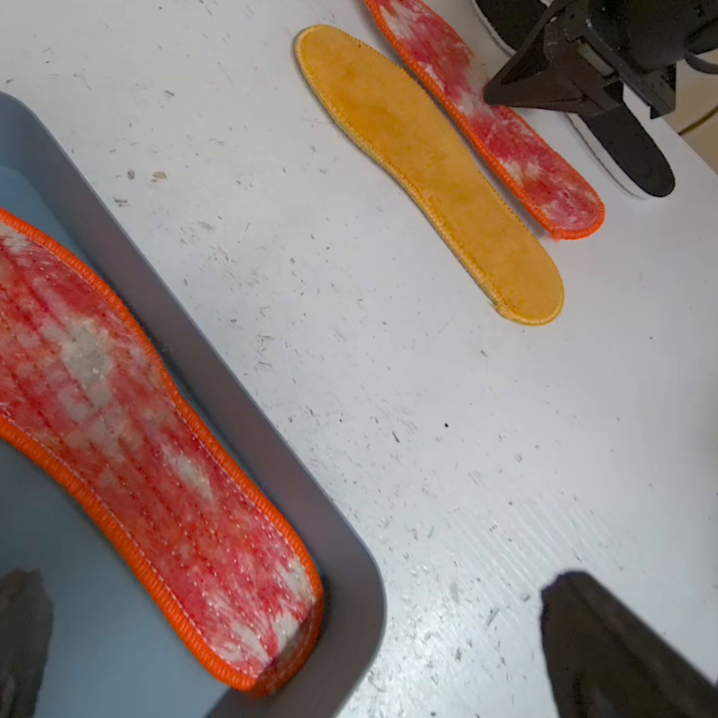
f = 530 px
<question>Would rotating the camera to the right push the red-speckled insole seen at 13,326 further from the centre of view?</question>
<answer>yes</answer>
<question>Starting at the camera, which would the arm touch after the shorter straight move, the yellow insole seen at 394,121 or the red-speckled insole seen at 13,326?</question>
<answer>the red-speckled insole</answer>
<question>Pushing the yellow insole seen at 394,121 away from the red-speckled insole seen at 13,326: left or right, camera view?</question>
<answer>right</answer>
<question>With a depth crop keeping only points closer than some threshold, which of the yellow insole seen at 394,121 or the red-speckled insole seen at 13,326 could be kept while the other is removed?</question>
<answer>the red-speckled insole</answer>
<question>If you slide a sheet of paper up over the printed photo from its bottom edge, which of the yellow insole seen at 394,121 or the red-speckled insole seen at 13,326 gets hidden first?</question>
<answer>the red-speckled insole</answer>
